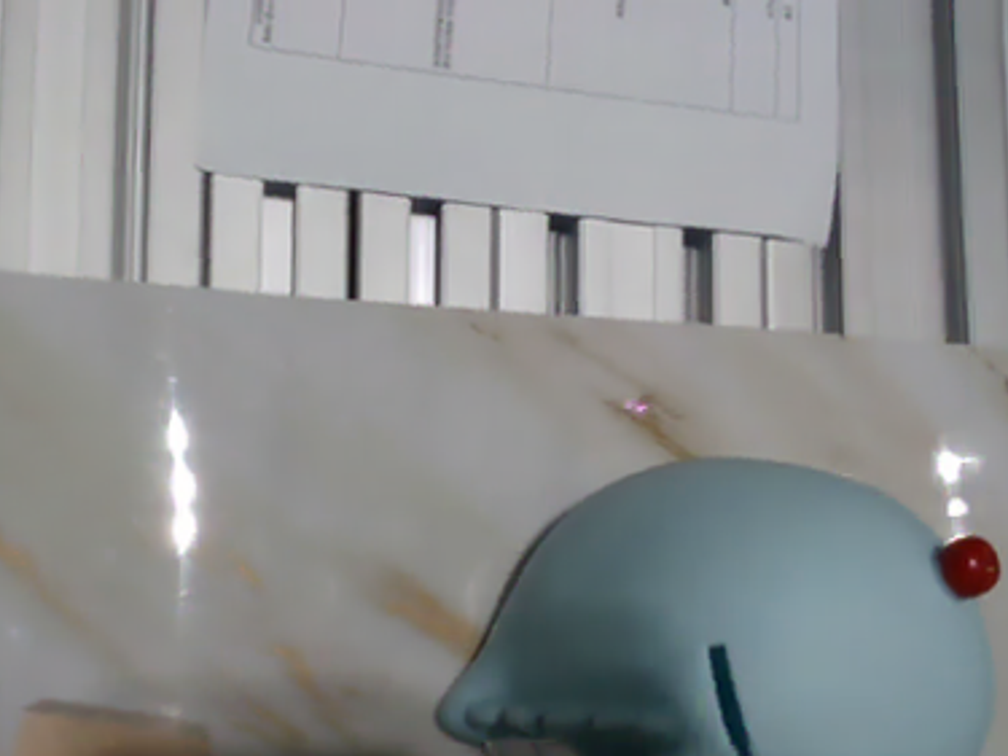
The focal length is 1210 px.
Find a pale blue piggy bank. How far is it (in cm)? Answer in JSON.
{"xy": [735, 641], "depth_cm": 27.7}
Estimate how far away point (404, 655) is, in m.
0.37
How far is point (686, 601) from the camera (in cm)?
28.5
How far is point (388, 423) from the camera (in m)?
0.38
